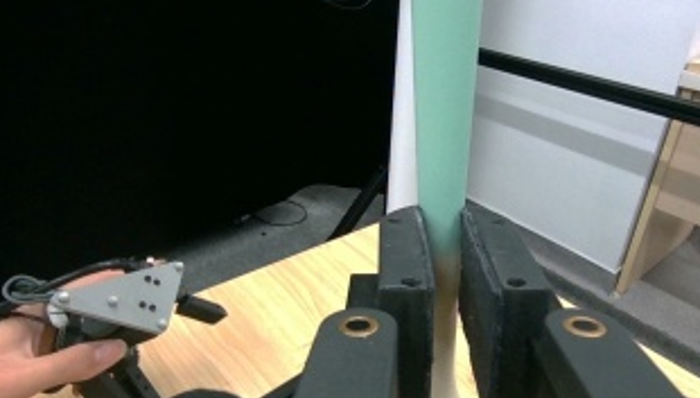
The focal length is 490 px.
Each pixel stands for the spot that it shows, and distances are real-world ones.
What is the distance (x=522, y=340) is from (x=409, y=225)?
0.032 meters

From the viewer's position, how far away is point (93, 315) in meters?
0.328

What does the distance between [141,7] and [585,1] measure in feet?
3.762

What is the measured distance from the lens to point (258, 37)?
1511mm

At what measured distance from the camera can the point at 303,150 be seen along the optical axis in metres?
1.796

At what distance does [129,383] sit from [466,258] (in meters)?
0.349

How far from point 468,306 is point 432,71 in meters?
0.045

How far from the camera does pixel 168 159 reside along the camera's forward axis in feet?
4.964

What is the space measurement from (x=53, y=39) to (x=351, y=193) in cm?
115.4

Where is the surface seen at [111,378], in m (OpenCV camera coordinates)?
(-0.167, 0.127, 0.358)

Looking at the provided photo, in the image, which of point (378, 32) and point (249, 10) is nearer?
point (249, 10)

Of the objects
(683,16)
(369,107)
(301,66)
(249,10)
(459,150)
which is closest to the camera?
(459,150)

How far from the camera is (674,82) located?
3.725 ft

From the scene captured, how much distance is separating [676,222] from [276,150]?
1.358 meters

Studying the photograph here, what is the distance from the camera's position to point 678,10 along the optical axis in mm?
1083

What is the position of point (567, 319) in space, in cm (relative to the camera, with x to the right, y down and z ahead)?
(3.1, 1.7, 6.6)

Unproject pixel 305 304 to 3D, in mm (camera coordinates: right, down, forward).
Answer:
(-50, 122, 575)

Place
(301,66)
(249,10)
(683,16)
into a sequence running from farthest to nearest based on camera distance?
(301,66)
(249,10)
(683,16)

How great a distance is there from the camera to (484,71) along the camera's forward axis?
1674mm

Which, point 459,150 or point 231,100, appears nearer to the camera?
point 459,150

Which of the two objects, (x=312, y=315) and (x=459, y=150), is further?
(x=312, y=315)

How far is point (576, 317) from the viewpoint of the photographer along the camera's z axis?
0.067 metres

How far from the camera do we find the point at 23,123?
1.255 m
